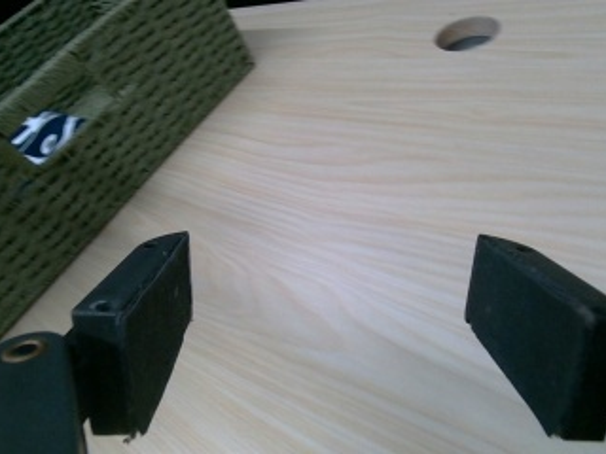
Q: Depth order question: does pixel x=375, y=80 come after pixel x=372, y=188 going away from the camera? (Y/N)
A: Y
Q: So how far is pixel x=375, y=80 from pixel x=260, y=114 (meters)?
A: 0.107
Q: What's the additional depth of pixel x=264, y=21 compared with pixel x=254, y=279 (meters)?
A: 0.243
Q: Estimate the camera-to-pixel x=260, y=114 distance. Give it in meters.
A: 0.378
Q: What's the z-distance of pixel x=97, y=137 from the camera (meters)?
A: 0.333
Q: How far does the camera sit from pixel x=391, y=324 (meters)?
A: 0.213
